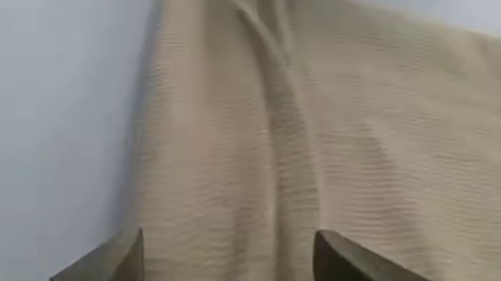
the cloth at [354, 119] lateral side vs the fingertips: right
